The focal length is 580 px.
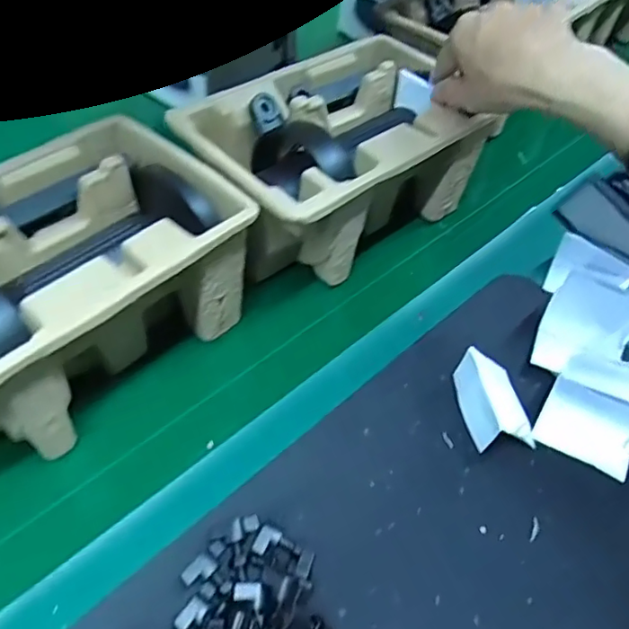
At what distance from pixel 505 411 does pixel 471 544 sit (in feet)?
0.277

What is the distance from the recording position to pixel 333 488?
33.9cm

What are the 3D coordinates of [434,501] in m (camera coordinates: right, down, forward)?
(0.070, 0.110, 0.339)

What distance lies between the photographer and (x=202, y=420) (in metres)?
0.444

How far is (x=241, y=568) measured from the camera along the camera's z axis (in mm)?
303

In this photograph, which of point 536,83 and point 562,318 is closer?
point 536,83

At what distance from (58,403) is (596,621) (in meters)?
0.311

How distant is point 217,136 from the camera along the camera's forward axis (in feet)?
1.373

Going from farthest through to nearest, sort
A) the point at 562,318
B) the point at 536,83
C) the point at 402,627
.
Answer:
the point at 562,318 > the point at 536,83 > the point at 402,627

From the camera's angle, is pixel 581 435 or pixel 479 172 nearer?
pixel 581 435

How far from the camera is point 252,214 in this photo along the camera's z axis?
349mm

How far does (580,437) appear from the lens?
363mm

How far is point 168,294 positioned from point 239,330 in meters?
0.061

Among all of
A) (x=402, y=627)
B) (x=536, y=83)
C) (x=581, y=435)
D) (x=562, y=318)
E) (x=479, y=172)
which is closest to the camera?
(x=402, y=627)

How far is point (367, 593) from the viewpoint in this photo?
0.304 m

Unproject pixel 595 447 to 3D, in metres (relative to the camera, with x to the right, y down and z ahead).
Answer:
(0.175, 0.082, 0.359)

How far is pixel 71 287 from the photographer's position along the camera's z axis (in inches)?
11.68

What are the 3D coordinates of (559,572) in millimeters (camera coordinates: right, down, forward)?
(134, 141, 315)

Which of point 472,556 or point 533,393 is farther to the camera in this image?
point 533,393

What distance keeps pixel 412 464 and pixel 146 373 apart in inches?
7.46

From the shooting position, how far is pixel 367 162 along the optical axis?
394 mm

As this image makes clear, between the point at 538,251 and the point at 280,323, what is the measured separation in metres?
0.225

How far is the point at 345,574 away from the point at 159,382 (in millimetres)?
179
